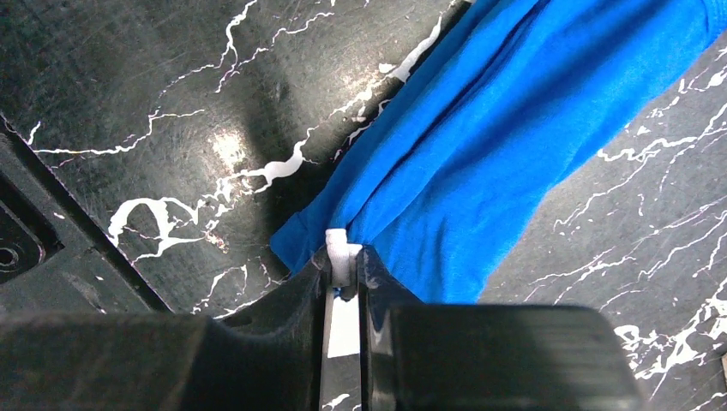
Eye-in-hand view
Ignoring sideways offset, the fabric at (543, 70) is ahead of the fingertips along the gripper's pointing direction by 6 centimetres.
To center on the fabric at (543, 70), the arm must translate right.
